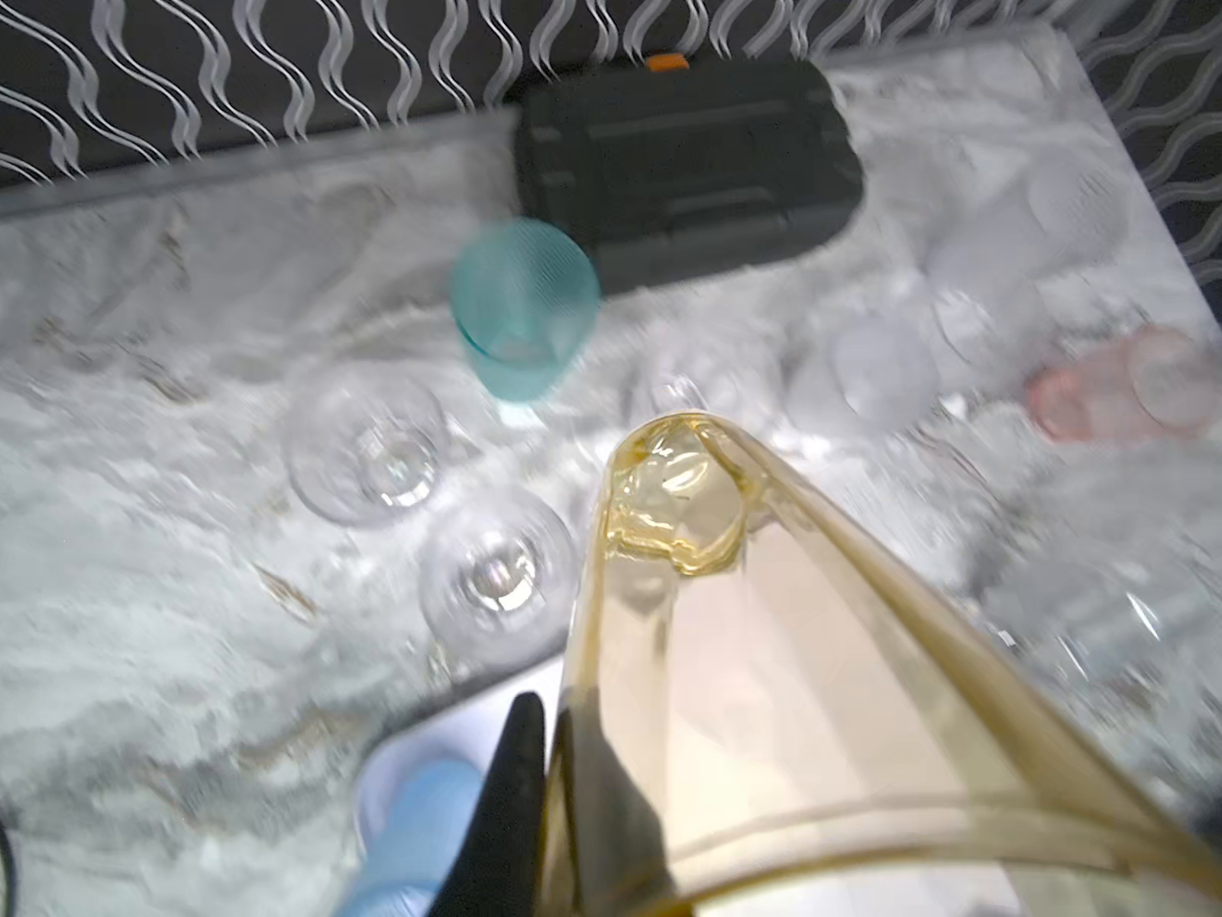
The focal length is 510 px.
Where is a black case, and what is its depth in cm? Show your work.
Pixel: (696, 170)
Endpoints: (521, 200), (847, 133)
Size in the image = √((847 − 521)² + (200 − 133)²) = 333 px
Real size ≈ 24.4 cm
Depth = focal length × real size ÷ size in the image = 510 × 24.4 ÷ 333 = 37.4 cm
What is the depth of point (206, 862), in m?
0.297
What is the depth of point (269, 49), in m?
0.355
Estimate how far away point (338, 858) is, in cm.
30.5
